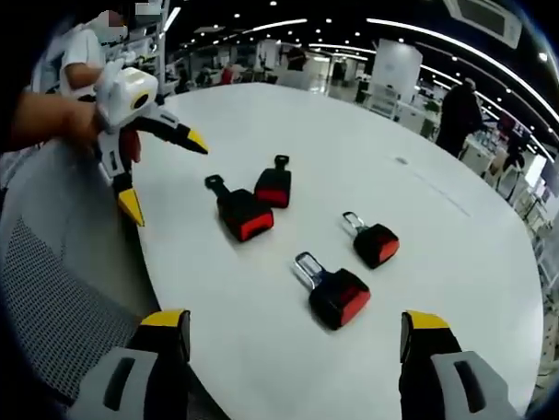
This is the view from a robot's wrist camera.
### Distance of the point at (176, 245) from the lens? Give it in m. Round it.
0.22 m

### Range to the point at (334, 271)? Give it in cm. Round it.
22 cm

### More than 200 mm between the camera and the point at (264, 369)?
no

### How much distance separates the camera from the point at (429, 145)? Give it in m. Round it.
0.72 m

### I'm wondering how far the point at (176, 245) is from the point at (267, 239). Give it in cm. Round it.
12 cm

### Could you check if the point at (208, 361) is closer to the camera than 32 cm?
yes

